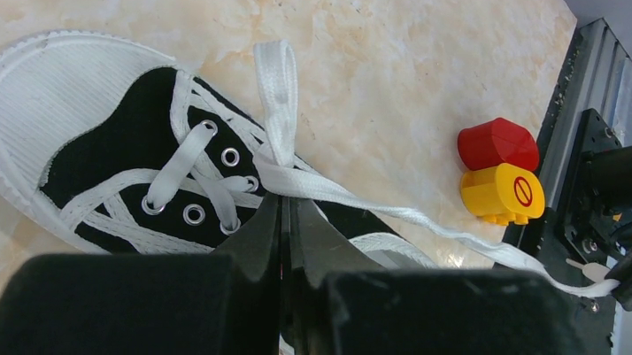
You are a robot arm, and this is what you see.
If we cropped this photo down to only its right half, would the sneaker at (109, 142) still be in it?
no
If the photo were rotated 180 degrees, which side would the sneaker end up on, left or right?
right
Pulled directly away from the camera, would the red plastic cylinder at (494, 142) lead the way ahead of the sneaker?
yes
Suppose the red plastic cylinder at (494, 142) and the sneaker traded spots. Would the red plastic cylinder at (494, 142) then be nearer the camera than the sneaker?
yes
